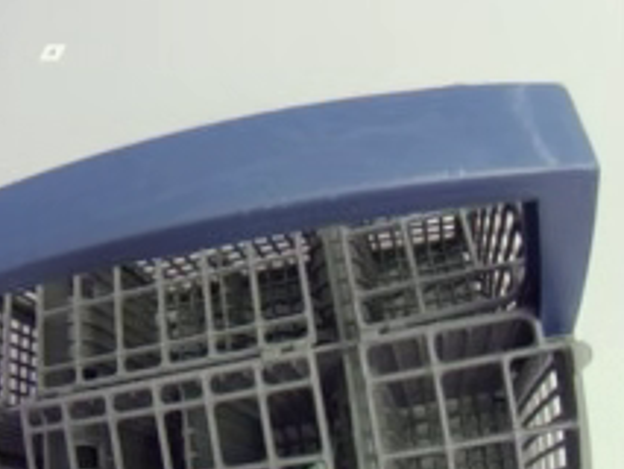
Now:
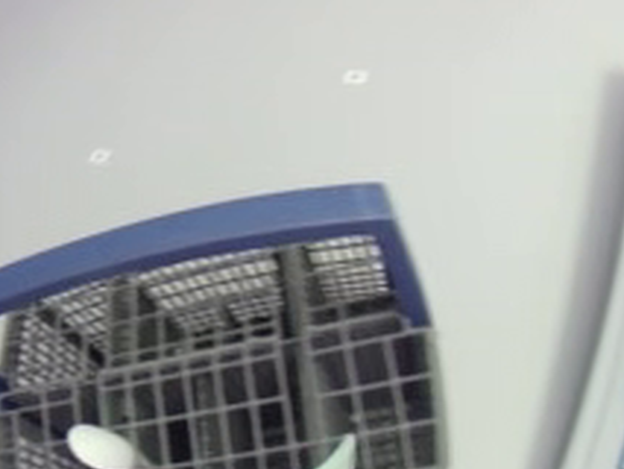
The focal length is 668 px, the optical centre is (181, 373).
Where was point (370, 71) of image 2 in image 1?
out of view
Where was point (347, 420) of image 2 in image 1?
out of view
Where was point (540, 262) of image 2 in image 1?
out of view
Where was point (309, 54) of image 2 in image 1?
out of view
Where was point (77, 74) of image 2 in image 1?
out of view
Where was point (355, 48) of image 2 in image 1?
out of view
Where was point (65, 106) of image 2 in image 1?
out of view
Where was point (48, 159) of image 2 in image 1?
out of view
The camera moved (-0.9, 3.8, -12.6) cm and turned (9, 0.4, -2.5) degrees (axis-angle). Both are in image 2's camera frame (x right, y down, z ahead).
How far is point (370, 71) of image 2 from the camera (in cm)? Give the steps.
In image 1: out of view, so can't triangulate
Depth by eye ≈ 50.0 cm
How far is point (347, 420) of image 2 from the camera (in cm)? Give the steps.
In image 1: out of view, so can't triangulate
Depth by eye ≈ 27.8 cm
